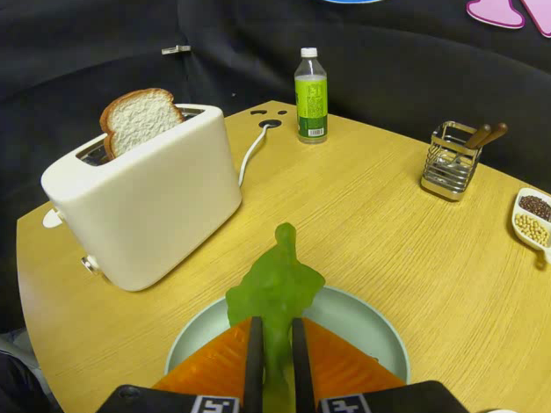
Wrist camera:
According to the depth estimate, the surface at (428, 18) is fifteen inches from the camera.
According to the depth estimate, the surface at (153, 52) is thirty inches from the camera.
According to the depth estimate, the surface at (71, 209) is eight inches from the camera.
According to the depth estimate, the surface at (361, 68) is twenty-two inches from the camera.
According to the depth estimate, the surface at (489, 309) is nine inches from the camera.
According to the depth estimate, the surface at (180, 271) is thirteen inches from the camera.
